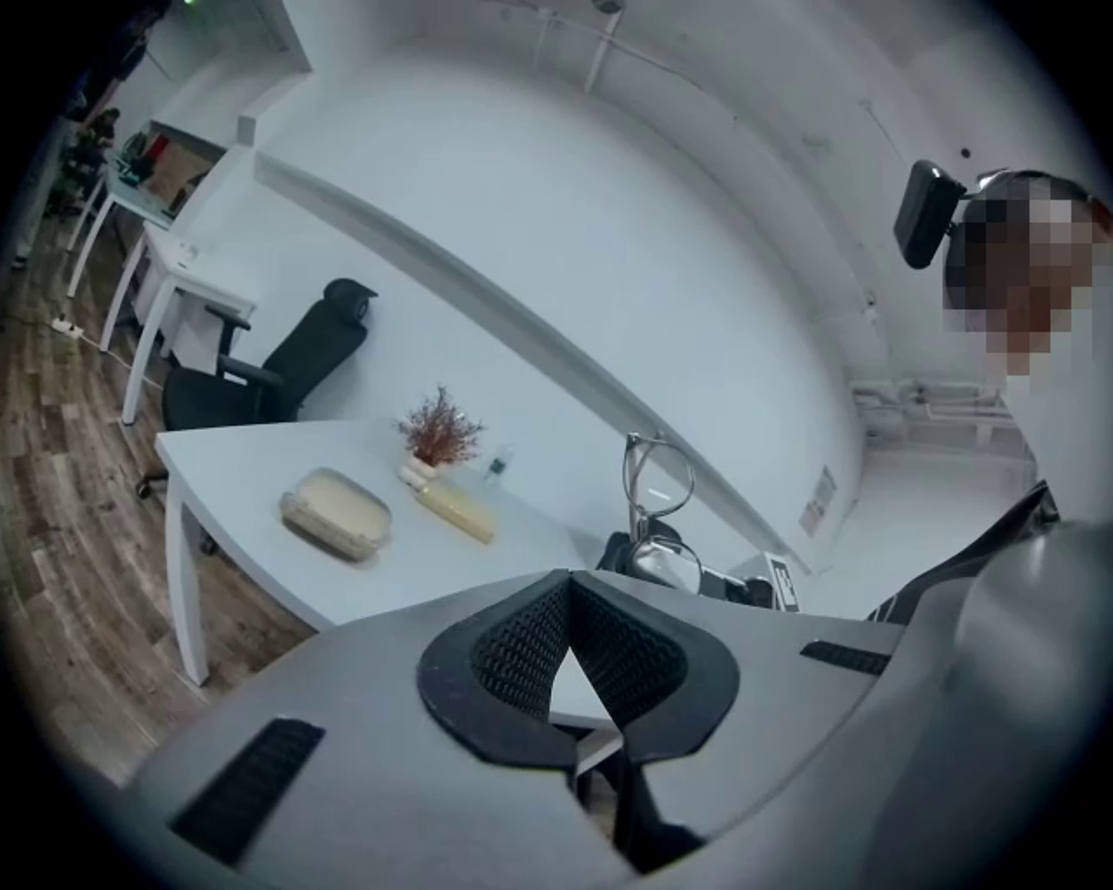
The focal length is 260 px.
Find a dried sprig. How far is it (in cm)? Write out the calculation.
Pixel: (439, 425)
Edges: (415, 409), (467, 461)
Apparent size = √((467 - 415)² + (461 - 409)²) = 74 px
True size ≈ 19.8 cm
Depth = focal length × true size / apparent size = 260 × 19.8 / 74 = 69.6 cm
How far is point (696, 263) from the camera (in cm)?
117.0
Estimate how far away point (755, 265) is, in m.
1.265
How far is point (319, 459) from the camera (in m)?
0.451
